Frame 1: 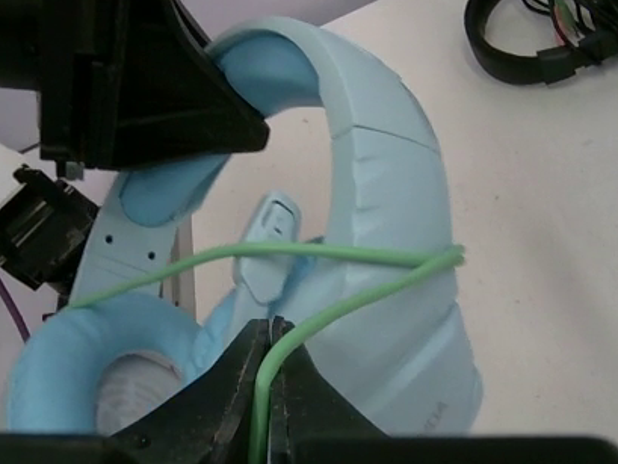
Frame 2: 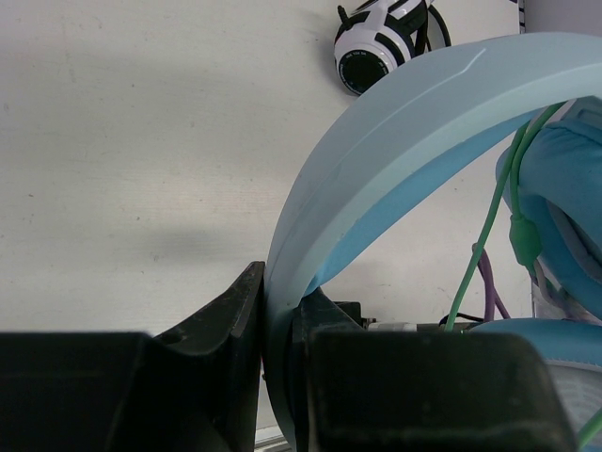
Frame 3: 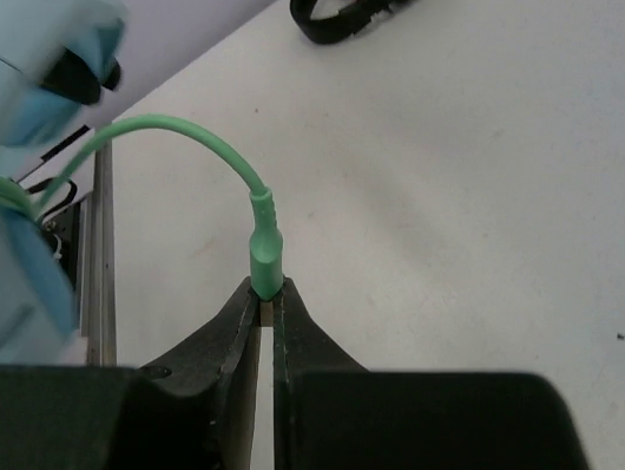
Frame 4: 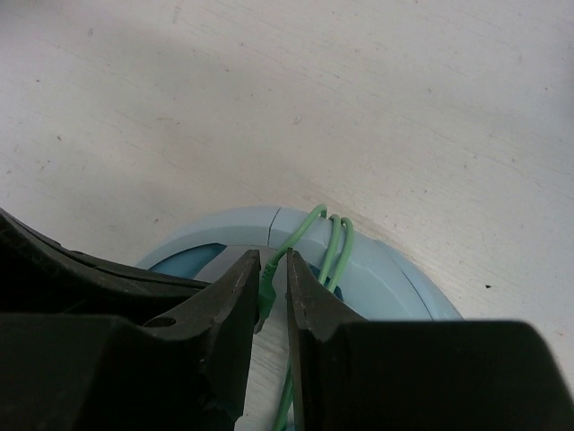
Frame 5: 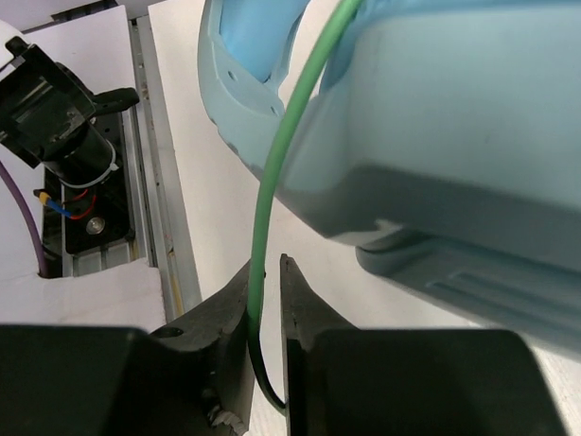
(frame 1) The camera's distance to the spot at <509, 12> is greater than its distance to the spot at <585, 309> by 209 mm.
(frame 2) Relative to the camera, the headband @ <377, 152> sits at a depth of 89 mm.
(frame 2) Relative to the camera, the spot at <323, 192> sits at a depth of 95 mm.
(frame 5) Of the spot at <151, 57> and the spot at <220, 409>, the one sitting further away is the spot at <151, 57>.
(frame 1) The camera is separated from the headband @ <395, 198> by 180 mm.
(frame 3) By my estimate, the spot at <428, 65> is 428 mm from the camera.
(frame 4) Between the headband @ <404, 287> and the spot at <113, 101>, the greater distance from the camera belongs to the spot at <113, 101>.
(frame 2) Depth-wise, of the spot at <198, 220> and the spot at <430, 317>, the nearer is the spot at <198, 220>.
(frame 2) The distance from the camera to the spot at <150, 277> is 384 mm.
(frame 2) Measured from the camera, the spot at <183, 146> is 404 mm away.
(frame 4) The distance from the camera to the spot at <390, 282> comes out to 148 mm.
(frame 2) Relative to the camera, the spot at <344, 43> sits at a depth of 438 mm.
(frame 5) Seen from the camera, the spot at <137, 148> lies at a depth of 443 mm.
